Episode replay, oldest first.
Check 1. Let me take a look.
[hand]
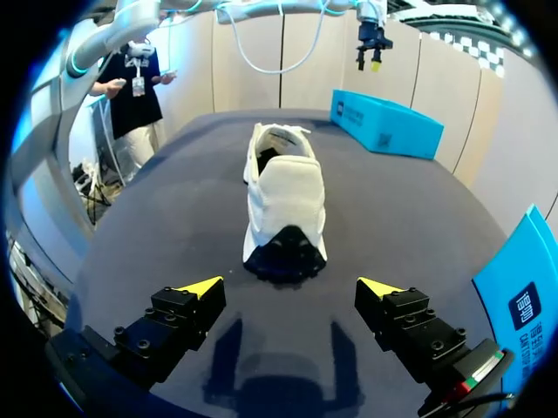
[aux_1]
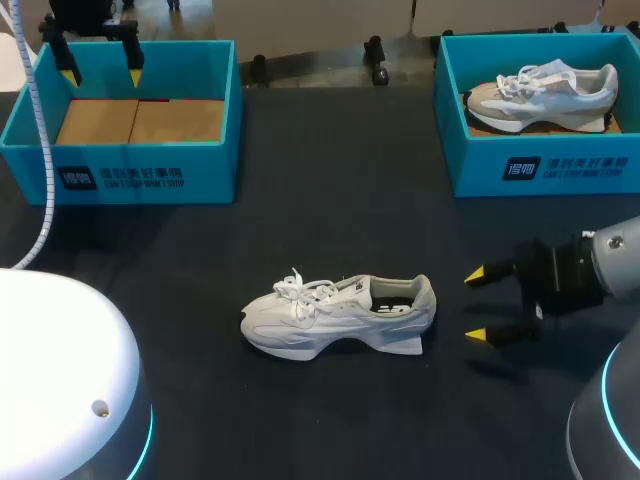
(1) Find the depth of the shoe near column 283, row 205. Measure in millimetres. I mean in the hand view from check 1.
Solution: 131mm
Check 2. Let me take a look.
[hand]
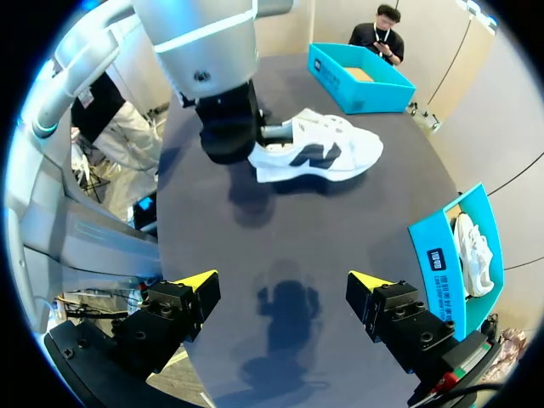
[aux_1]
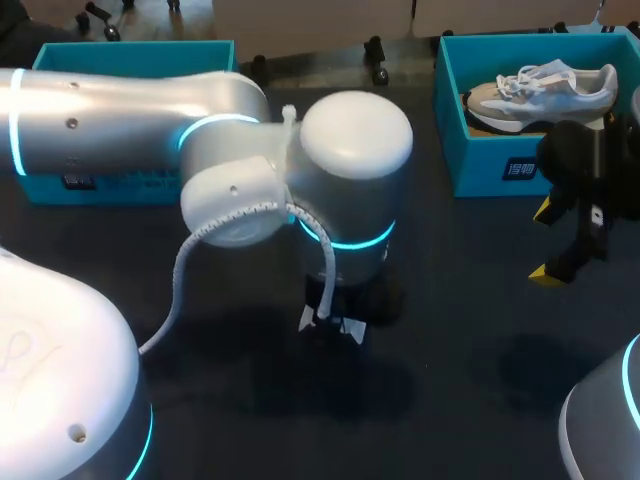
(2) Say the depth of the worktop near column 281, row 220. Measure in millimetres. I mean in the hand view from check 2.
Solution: 406mm
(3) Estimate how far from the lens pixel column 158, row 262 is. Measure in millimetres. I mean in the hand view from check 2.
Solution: 701mm
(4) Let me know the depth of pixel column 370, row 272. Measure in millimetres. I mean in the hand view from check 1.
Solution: 193mm
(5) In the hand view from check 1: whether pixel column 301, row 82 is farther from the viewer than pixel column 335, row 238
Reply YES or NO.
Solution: YES
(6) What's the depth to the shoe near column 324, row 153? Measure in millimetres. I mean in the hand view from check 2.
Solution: 305mm
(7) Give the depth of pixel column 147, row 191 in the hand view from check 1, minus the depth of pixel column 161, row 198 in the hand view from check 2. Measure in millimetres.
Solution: -141mm
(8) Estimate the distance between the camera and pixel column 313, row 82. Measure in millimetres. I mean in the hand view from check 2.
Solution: 589mm
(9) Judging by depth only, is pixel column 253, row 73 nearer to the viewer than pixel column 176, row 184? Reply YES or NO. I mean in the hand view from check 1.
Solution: NO
